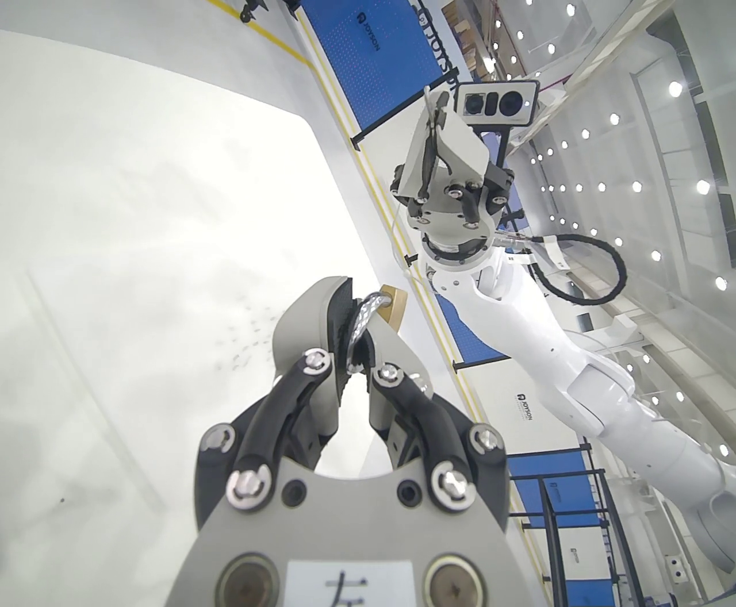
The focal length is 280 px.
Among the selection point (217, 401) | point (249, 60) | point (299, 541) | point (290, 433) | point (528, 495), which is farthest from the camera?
point (528, 495)

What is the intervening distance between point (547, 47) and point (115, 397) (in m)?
7.226

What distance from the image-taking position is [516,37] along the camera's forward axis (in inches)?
184.20

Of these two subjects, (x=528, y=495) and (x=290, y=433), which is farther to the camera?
(x=528, y=495)

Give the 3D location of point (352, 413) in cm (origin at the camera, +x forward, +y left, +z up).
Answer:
(44.1, 0.7, -17.5)

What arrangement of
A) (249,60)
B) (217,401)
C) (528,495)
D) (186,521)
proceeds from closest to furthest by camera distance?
(186,521)
(217,401)
(249,60)
(528,495)

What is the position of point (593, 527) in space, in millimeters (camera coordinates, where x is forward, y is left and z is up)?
(3879, -3678, -3477)

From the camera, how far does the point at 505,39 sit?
4830 millimetres

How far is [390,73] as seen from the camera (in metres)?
2.656

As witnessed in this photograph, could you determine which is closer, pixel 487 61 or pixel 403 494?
pixel 403 494

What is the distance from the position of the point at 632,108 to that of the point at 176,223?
6209 mm

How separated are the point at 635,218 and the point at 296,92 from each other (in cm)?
570.0

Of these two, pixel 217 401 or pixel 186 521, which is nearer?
pixel 186 521

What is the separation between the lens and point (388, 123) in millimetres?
2892

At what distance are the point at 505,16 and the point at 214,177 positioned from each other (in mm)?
7380

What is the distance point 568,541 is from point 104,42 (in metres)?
7.315

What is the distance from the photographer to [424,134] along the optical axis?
156 millimetres

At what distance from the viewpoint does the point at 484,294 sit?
348 millimetres

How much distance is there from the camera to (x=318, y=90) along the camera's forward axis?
262.4 centimetres

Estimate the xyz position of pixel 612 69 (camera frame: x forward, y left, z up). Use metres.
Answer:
(3.754, -3.952, 3.630)

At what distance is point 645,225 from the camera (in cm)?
422.2

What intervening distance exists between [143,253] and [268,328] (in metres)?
0.148

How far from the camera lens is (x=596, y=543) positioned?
3.892 meters
